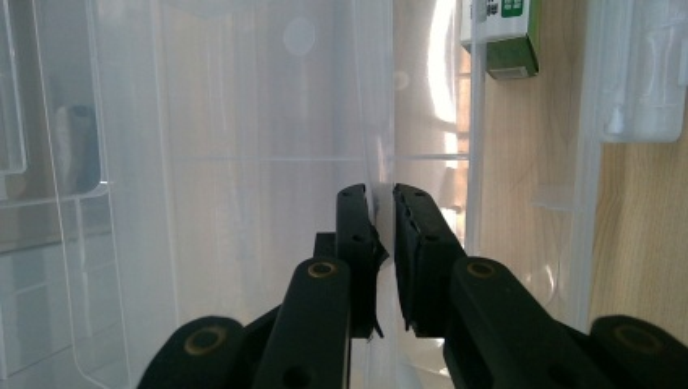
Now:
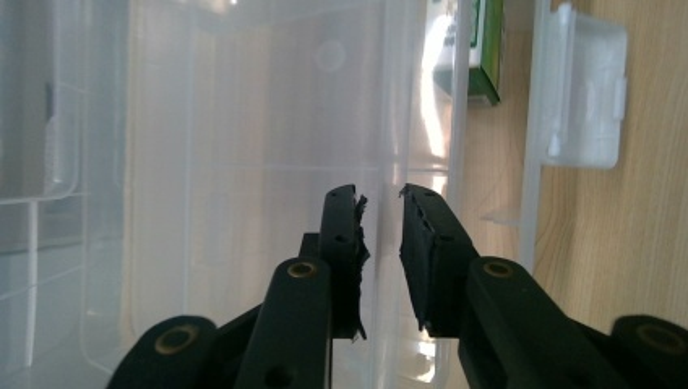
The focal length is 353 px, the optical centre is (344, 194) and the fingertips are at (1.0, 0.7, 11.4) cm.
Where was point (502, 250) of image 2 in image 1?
[542, 236]
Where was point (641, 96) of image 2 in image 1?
out of view
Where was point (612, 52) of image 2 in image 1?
[677, 7]
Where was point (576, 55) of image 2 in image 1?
[637, 16]
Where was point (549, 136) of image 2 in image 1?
[610, 111]
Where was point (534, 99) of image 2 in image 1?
[591, 71]
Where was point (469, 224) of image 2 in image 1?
[506, 205]
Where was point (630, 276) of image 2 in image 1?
[685, 254]
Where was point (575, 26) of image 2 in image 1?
out of view
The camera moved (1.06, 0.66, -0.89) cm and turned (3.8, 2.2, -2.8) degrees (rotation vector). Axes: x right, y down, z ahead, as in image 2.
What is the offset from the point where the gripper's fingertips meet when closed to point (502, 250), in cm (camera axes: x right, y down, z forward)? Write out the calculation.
Same point in image 1: (542, 236)
Lens distortion: small
With the camera's turn undone = (542, 236) rotated by (-3.8, -2.2, 2.8) degrees = (524, 268)
Disparity in x = 524 − 502 = 22 px
Pixels from centre = 524 − 344 = 180 px
Depth = (focal length × move right − pixels from centre × move ahead) ÷ disparity = (353 × 1.06 − 180 × (-0.89)) ÷ 22 = (374.18 − (-160.2)) ÷ 22 = 534.38 ÷ 22 = 24.3 cm
Right of the camera = (x − centre x) × depth ÷ focal length = (502 − 344) × 24.3 ÷ 353 = 10.9 cm
Down from the camera = (y − centre y) × depth ÷ focal length = (250 − 194) × 24.3 ÷ 353 = 3.9 cm
Offset = (right, down, depth) − fingertips = (10.9, 3.9, 24.3) − (1.0, 0.7, 11.4) = (9.9, 3.2, 12.9) cm
If I closed now, would that point be between the fingertips? no
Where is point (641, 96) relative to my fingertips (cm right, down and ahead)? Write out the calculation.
Same point in image 1: out of view, so can't triangulate
Estimated depth ≈ 20.8 cm
Right of the camera ≈ 17.7 cm
Down from the camera ≈ -5.8 cm
Offset = (right, down, depth) − fingertips = (17.7, -5.8, 20.8) − (1.0, 0.7, 11.4) = (16.7, -6.5, 9.4) cm
If I closed now, would that point be between the fingertips? no
